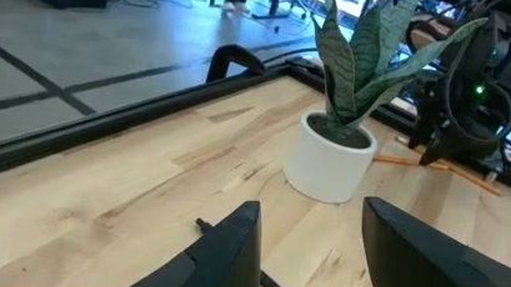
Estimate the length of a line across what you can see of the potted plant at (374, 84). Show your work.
True size ≈ 23.0 cm
Edges: (342, 201), (397, 3)
Size in the image = sqrt((397 - 342)^2 + (201 - 3)^2) = 205 px
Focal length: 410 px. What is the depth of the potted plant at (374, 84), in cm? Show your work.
Distance = focal length * true size / size in the image = 410 * 23.0 / 205 = 46.0 cm
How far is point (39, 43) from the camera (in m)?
2.610
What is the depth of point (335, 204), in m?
0.484
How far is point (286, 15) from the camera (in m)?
5.326
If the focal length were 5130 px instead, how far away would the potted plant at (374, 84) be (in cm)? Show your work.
Distance = focal length * true size / size in the image = 5130 * 23.0 / 205 = 575.6 cm
